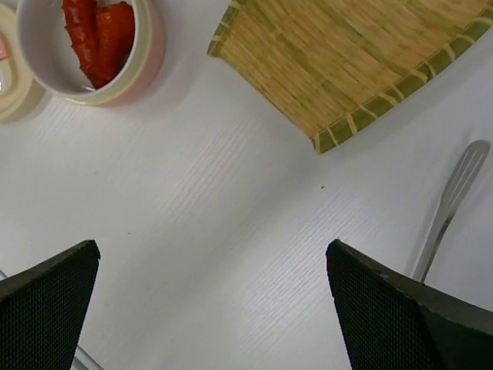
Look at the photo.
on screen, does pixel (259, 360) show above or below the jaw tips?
below

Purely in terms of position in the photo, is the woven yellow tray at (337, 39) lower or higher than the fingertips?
higher

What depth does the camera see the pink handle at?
35.6 cm

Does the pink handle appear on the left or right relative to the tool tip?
left

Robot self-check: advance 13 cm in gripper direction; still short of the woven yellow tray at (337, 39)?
yes

